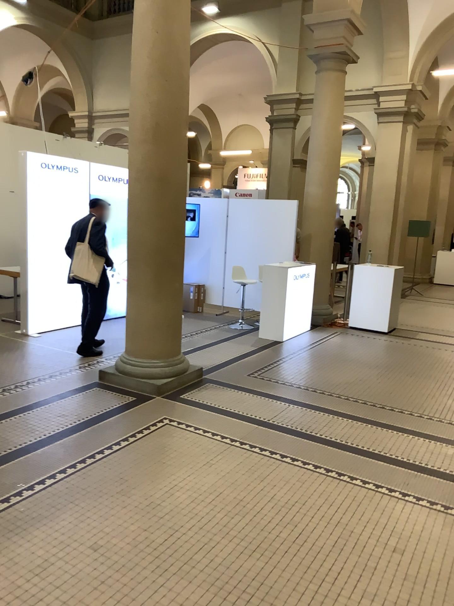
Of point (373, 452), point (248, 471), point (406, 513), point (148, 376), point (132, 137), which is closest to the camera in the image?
point (406, 513)

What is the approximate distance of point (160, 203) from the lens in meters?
4.43

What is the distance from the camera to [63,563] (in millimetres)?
2291

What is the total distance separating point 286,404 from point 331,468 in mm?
1128

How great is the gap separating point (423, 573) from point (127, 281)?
318cm

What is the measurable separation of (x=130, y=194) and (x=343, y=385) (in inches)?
107

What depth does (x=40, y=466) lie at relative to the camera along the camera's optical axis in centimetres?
312

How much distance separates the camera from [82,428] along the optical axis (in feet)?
12.1

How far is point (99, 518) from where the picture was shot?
2.63m

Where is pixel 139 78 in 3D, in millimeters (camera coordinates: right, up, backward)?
(-733, 1845, -4180)

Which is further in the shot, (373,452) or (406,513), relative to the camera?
(373,452)

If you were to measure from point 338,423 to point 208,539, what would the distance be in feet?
6.04

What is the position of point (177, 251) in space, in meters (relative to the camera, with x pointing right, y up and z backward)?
(-0.46, 0.45, -4.57)

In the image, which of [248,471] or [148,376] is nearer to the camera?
[248,471]

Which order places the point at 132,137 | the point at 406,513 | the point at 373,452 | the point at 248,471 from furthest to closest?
the point at 132,137 → the point at 373,452 → the point at 248,471 → the point at 406,513

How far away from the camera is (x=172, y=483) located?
9.90 feet

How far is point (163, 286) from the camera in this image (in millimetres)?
4562

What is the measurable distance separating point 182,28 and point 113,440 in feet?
11.2

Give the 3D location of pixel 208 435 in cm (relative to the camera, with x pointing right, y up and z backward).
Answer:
(-15, -99, -371)

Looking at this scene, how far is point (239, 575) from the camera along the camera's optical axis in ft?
7.46

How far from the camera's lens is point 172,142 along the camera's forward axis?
173 inches

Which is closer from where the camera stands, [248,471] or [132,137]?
[248,471]

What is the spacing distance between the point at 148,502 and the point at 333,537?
1.01 meters
